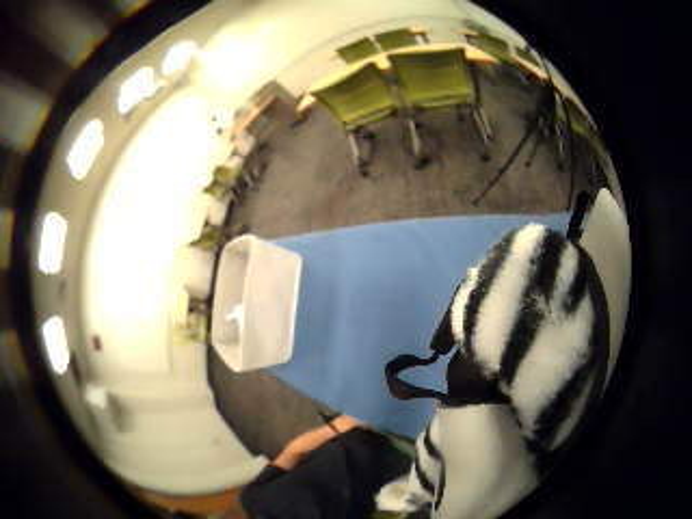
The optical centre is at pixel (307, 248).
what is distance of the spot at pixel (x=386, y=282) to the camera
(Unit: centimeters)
I'd estimate 32.0 centimeters.
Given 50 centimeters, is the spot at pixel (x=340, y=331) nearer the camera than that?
Yes
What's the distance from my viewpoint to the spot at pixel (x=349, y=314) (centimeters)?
It's about 35.2 centimeters away.
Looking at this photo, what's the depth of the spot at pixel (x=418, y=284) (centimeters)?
27.8 centimeters.
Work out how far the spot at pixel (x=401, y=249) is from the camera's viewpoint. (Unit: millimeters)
Estimated at 316 millimeters.
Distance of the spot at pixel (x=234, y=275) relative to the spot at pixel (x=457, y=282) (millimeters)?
approx 598 millimeters
